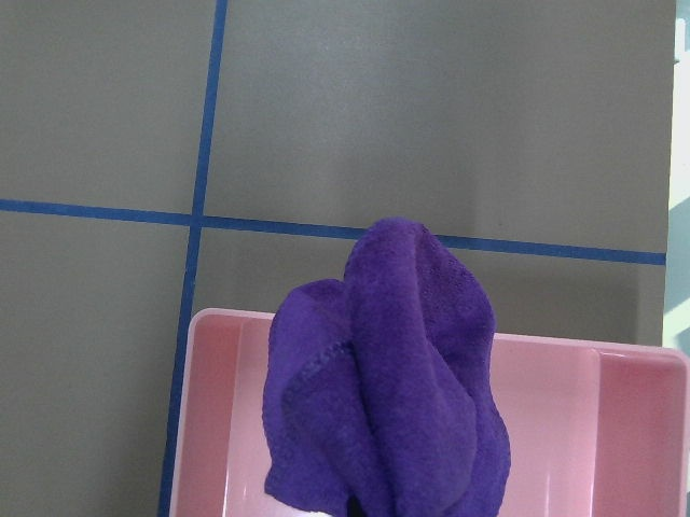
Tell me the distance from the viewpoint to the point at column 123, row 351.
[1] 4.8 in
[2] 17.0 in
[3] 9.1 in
2

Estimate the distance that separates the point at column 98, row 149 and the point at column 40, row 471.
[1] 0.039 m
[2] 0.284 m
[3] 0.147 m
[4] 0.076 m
2

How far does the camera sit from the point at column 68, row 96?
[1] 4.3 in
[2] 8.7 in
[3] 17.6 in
3

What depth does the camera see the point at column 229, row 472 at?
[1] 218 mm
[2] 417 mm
2

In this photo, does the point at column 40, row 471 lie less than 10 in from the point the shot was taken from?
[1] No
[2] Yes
1

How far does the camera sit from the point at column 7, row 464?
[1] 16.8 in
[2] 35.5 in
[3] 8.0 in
1

